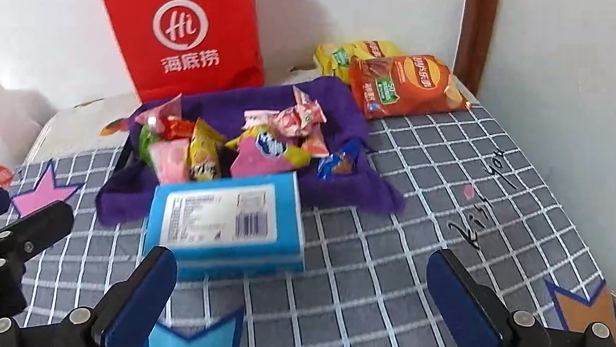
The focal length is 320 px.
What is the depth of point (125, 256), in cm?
32.0
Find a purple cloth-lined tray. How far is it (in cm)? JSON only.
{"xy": [124, 198], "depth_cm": 34.0}
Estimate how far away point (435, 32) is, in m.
0.625
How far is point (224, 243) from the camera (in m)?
0.272
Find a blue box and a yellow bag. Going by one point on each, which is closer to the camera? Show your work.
Blue box: pixel (223, 228), depth: about 28.2 cm
Yellow bag: pixel (331, 58), depth: about 52.4 cm
Comparison: 28.2 < 52.4
Closer: blue box
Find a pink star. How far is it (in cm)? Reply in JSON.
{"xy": [47, 191], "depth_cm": 39.2}
